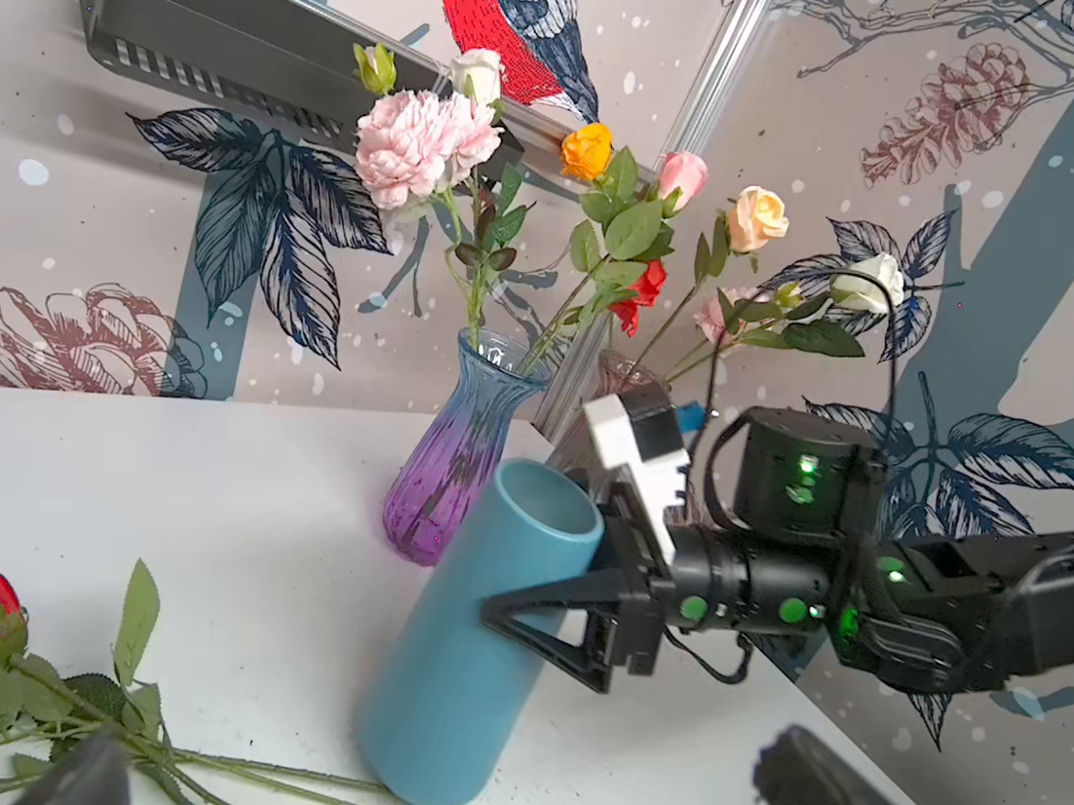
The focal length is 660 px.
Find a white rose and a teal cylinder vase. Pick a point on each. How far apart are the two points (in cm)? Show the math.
White rose: at (853, 293), depth ≈ 61.7 cm
Teal cylinder vase: at (450, 692), depth ≈ 40.1 cm
Offset in the image plane ≈ 45.7 cm
Depth offset = 61.7 - 40.1 = 21.6 cm
Straight-line distance = sqrt(offset in the image plane^2 + depth offset^2) = sqrt(45.7^2 + 21.6^2) = 50.5 cm
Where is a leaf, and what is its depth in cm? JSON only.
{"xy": [138, 598], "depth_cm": 41.9}
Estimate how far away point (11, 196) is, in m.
0.606
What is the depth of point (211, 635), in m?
0.508
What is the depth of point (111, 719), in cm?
39.9
